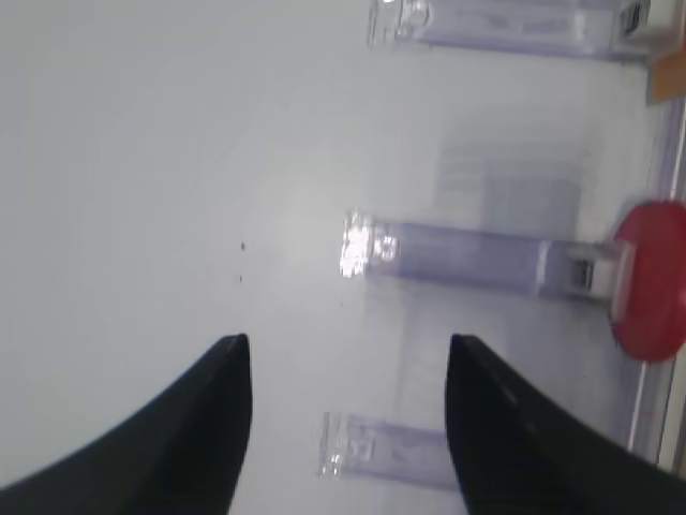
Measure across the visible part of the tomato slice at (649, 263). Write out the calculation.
Actual span: about 7.4 cm
Endpoints: (649, 204), (649, 359)
Span in the image = 359 - 204 = 155 px
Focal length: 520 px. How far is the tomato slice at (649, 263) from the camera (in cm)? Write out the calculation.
Distance from the camera = focal length * actual span / span in the image = 520 * 7.4 / 155 = 24.8 cm
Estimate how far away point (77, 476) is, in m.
0.065
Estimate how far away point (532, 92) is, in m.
0.305
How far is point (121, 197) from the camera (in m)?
0.340
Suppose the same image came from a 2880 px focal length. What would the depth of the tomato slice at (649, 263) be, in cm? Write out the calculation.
Distance from the camera = focal length * actual span / span in the image = 2880 * 7.4 / 155 = 137.5 cm
